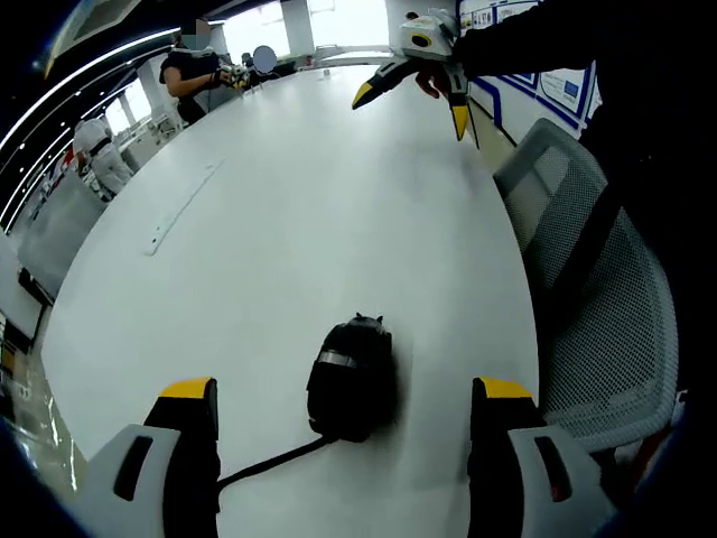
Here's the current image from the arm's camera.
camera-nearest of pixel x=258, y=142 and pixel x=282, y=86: Pixel x=258, y=142
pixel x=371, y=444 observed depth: 16.8 centimeters
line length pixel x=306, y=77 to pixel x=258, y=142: 105.8 centimeters
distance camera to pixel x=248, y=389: 20.1 centimeters
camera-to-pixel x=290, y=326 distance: 23.7 centimeters
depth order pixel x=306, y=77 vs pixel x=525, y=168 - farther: Pixel x=306, y=77
